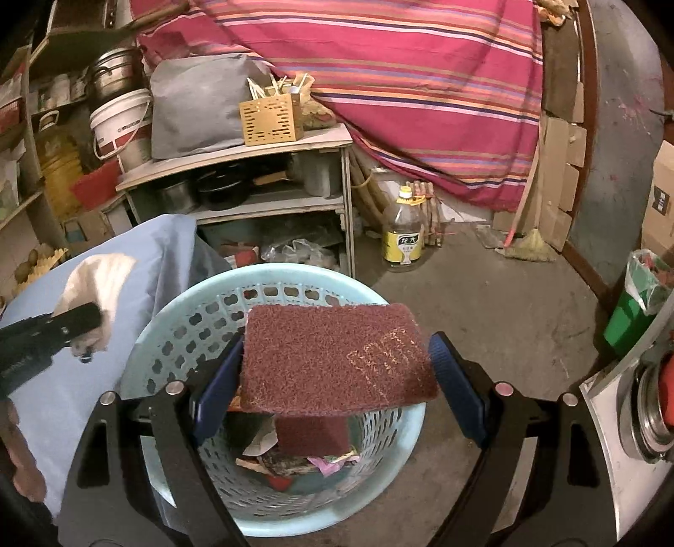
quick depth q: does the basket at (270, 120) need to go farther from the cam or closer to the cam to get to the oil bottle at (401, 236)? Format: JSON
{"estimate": "farther"}

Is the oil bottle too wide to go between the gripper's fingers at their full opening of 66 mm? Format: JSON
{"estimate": true}

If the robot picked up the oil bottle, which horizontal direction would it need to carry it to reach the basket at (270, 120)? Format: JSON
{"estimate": "left"}

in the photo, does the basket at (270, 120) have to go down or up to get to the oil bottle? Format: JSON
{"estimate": "down"}

